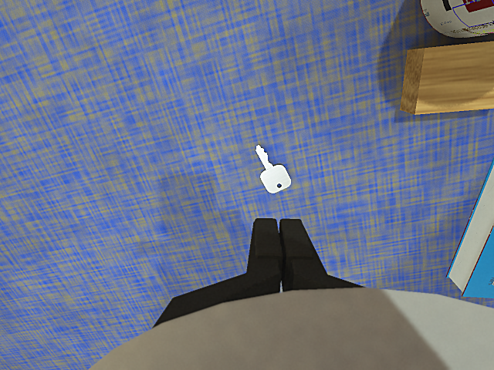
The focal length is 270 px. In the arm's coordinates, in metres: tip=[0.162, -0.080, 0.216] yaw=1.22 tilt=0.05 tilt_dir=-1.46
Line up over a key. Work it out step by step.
Key: pixel (272, 173)
Going straight down, the gripper lands at: (269, 140)
Offset right in the picture ≈ 0.004 m
Offset up in the picture ≈ -0.027 m
Picture right, in the arm's axes = (cos(yaw), sin(yaw)) = (cos(1.22), sin(1.22)) = (0.344, 0.939)
Picture up, in the arm's axes = (-sin(yaw), cos(yaw)) = (-0.939, 0.344)
Move = offset right · picture right + offset up · picture up = 0.004 · (0.344, 0.939) + (-0.027) · (-0.939, 0.344) = (0.027, -0.006) m
Target = tip + move = (0.162, -0.080) + (0.027, -0.006) = (0.189, -0.086) m
Length of the move = √(0.027² + (-0.006)²) = 0.028 m
Lined up already (within 0.02 m)? 0.028 ≥ 0.02, so no
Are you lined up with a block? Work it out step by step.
Block: pixel (448, 79)
Going straight down, the gripper lands at: (269, 140)
Offset right in the picture ≈ 0.110 m
Offset up in the picture ≈ 0.048 m
Picture right, in the arm's axes = (cos(yaw), sin(yaw)) = (cos(1.22), sin(1.22)) = (0.344, 0.939)
Picture up, in the arm's axes = (-sin(yaw), cos(yaw)) = (-0.939, 0.344)
Move = offset right · picture right + offset up · picture up = 0.110 · (0.344, 0.939) + 0.048 · (-0.939, 0.344) = (-0.007, 0.120) m
Target = tip + move = (0.162, -0.080) + (-0.007, 0.120) = (0.155, 0.040) m
Length of the move = √((-0.007)² + 0.120²) = 0.120 m
Lined up (within 0.02 m)? 0.120 ≥ 0.02, so no
